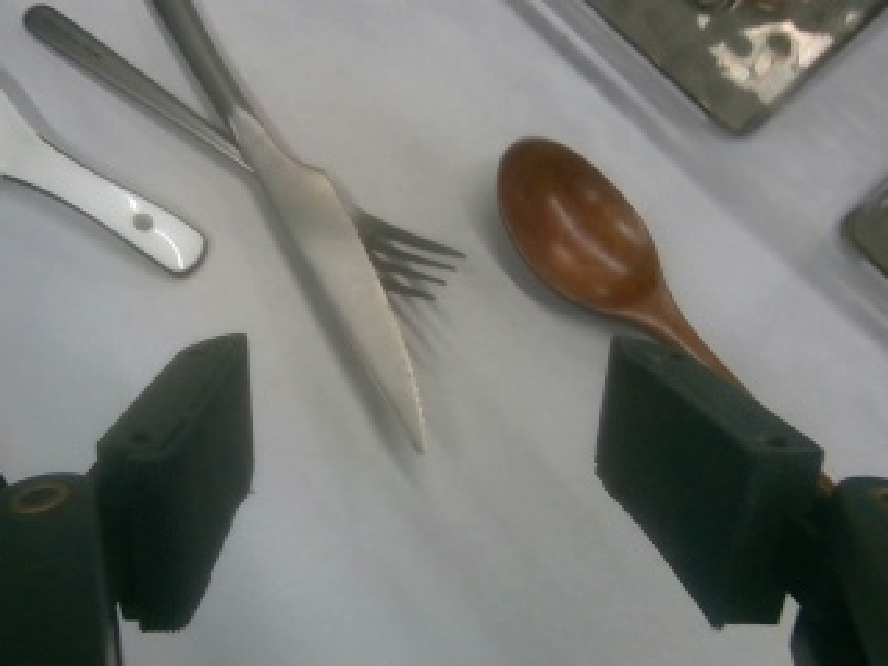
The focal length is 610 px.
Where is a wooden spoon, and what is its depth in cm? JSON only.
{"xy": [578, 228], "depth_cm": 19.0}
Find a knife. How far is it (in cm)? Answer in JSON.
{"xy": [303, 195], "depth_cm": 19.6}
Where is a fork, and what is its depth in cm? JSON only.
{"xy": [403, 253], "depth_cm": 20.3}
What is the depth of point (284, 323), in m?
0.196
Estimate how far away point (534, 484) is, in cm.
18.4
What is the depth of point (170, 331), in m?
0.194
